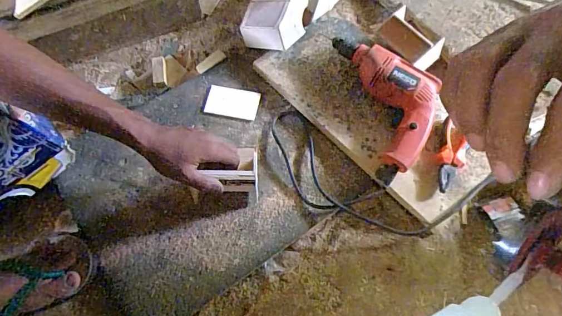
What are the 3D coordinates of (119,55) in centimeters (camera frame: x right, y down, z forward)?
(-32.3, -20.4, 77.1)

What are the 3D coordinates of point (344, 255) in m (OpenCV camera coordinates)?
(0.099, 0.153, 0.606)

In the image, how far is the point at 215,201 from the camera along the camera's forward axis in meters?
0.627

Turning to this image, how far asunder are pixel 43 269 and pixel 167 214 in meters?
0.189

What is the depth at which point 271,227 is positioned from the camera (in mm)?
608

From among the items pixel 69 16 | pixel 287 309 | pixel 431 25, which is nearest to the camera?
pixel 287 309

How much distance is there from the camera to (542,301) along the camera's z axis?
0.585m

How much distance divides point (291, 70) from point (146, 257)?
16.07 inches

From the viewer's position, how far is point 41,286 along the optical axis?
21.95 inches

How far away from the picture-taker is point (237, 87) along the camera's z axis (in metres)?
0.719

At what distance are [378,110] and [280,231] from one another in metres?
0.268

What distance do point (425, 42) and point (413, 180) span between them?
0.245m

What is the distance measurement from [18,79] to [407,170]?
54.3cm

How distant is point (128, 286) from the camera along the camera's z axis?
575 mm

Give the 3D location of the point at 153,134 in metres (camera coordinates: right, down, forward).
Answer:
(-0.165, -0.030, 0.500)

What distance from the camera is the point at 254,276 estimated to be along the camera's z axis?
1.959 ft

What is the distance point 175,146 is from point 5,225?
0.327 m

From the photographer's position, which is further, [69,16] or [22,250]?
[69,16]

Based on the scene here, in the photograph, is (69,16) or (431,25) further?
(431,25)

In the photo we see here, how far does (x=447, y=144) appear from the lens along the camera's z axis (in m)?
0.645

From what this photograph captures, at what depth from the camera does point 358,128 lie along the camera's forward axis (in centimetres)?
66.8

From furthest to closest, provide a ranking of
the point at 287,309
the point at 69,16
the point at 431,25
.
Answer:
the point at 431,25
the point at 69,16
the point at 287,309

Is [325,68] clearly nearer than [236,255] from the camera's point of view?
No
